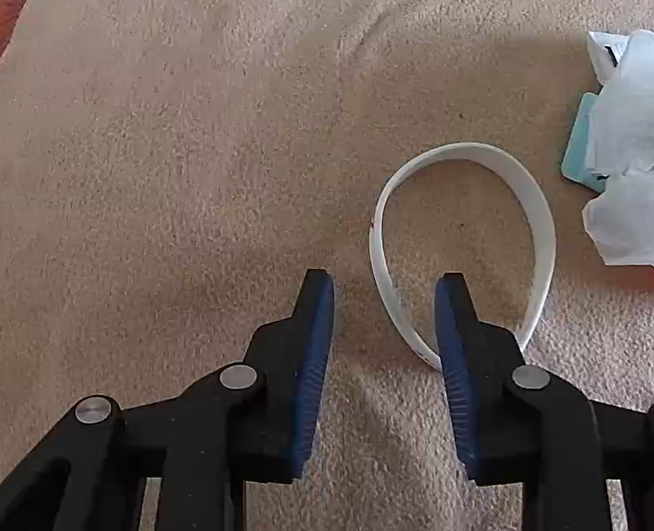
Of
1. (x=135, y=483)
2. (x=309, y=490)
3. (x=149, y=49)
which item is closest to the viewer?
(x=135, y=483)

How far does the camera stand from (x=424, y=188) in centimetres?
14.4

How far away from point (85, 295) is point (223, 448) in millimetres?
81

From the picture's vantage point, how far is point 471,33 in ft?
0.520

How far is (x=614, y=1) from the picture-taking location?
0.569 ft

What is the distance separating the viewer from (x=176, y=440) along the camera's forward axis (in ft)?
0.233

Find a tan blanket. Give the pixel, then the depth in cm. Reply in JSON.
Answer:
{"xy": [301, 0], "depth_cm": 15.5}

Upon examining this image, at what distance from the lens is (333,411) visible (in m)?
0.129

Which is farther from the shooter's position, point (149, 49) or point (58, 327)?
point (149, 49)

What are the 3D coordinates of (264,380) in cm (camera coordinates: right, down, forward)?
(-1.1, 2.1, 8.5)

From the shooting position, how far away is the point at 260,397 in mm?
83

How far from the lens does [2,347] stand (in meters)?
0.122

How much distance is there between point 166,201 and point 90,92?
50 millimetres

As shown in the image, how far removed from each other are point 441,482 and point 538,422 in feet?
0.220

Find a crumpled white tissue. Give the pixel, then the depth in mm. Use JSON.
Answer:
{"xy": [653, 140], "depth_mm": 117}

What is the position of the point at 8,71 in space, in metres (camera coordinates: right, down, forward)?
(-0.121, -0.063, 0.140)

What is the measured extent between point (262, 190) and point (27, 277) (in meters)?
0.079

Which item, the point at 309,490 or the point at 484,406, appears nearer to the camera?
the point at 484,406

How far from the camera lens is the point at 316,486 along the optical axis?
12.4cm

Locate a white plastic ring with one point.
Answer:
(541, 234)
